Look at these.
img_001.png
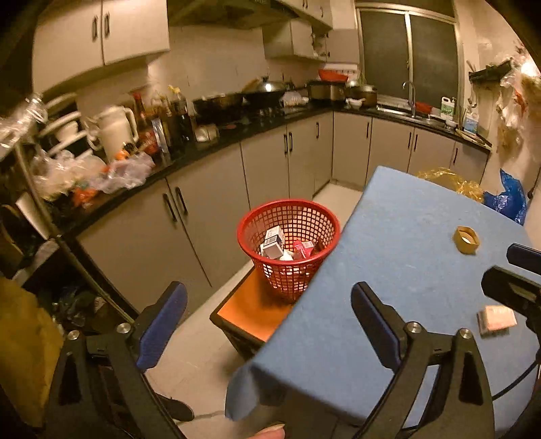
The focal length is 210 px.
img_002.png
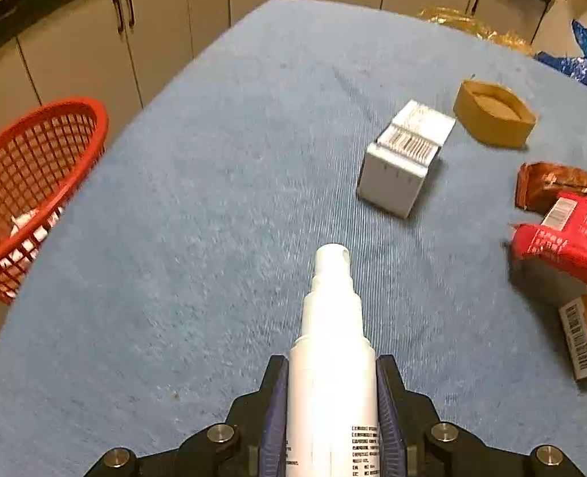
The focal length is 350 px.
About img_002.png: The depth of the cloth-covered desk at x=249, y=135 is 0.239 m.
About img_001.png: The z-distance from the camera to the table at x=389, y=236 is 0.376 m.
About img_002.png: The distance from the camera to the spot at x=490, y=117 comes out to 0.236 m.
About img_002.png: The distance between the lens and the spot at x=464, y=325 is 0.157 m.
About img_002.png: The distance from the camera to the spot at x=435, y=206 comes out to 0.205 m.
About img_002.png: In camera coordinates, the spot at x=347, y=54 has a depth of 0.332 m.
